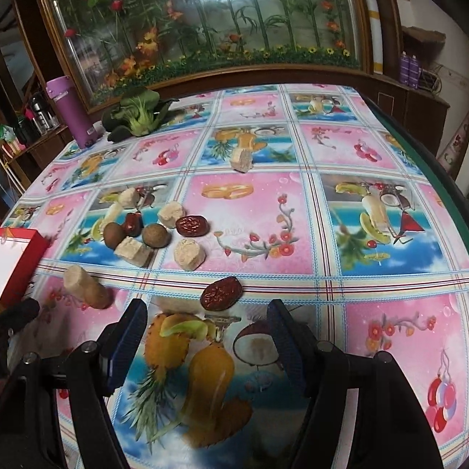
Quick question, how long is the red date at pixel (220, 295)?
It's 30 mm long.
